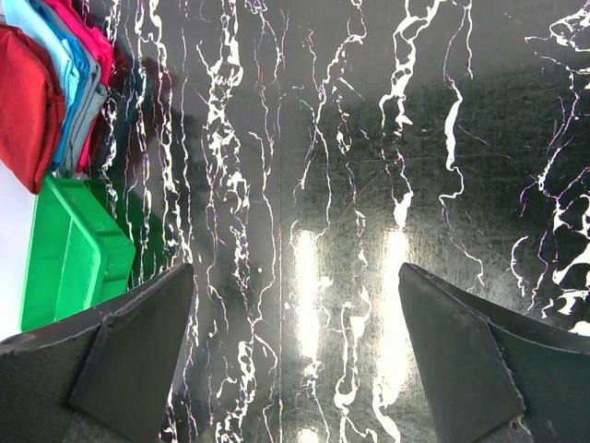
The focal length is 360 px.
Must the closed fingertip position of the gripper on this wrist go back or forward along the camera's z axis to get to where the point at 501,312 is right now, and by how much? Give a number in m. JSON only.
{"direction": "back", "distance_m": 0.056}

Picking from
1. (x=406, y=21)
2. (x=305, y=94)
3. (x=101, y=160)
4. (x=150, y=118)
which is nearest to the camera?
(x=406, y=21)

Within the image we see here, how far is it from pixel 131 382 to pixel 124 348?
0.011 meters

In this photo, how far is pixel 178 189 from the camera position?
464mm

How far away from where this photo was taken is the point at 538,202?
9.01 inches

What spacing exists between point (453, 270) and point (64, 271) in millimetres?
736

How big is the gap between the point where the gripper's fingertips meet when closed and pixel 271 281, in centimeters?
23.3

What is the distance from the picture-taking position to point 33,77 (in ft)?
1.624

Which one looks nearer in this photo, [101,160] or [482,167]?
[482,167]

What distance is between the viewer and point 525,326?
8.3 centimetres

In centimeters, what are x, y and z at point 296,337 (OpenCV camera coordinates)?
(-0.2, 11.2, 36.2)

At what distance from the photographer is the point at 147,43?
485 mm

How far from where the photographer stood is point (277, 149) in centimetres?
35.9

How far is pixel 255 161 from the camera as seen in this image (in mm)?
377

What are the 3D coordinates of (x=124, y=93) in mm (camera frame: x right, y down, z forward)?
(-257, -195, 530)

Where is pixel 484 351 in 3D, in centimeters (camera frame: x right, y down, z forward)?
(4.3, 2.9, 8.2)

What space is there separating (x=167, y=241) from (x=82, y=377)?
0.436 m

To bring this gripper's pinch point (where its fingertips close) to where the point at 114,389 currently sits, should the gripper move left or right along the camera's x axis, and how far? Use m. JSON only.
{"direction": "left", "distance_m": 0.043}

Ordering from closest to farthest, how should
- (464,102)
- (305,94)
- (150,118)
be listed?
1. (464,102)
2. (305,94)
3. (150,118)

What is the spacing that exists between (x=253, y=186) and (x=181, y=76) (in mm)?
184

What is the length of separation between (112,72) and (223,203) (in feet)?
1.047

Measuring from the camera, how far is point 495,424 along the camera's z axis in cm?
7.8

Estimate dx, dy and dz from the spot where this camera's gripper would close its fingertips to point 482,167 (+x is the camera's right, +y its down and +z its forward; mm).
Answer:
(129, -59, 98)

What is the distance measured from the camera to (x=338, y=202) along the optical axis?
32.0 cm

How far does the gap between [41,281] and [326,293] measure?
643 millimetres

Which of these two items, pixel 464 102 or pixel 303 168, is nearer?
pixel 464 102

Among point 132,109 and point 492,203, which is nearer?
point 492,203
